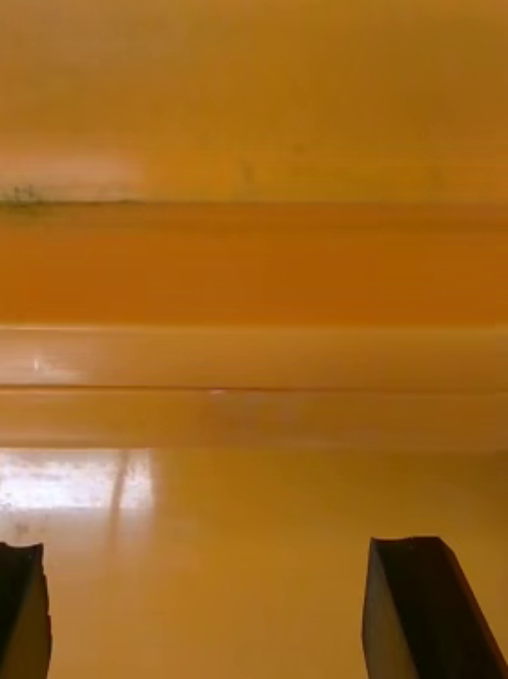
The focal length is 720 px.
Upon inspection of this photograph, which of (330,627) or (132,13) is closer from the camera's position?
(132,13)

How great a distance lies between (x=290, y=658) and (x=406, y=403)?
0.554 ft

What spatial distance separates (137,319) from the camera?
0.478ft

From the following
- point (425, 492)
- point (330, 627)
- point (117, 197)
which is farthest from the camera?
point (330, 627)

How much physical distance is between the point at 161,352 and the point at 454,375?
0.199 ft

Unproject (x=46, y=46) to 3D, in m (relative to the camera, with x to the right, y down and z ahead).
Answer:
(-0.054, -0.076, 0.176)

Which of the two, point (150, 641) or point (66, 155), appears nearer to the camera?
point (66, 155)

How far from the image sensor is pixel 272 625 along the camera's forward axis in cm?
27.9

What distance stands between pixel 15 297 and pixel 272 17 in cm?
9.6

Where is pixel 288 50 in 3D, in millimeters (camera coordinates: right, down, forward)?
(9, -76, 179)

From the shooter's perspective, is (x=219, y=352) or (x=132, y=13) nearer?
(x=219, y=352)

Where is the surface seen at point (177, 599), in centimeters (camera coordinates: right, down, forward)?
(-2.8, 9.2, 27.1)

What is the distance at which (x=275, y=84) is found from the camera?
0.603ft

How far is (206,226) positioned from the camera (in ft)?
0.62

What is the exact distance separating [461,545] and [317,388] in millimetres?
138

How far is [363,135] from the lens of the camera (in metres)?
0.19

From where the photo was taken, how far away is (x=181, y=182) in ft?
0.64

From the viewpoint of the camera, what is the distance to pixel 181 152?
19.1 cm

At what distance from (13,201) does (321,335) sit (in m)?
0.10

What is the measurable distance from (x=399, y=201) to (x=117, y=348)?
0.10 m

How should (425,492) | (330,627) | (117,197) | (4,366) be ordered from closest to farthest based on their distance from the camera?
(4,366)
(117,197)
(425,492)
(330,627)

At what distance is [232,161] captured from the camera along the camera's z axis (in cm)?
19.3

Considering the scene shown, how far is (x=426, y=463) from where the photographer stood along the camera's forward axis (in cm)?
24.6
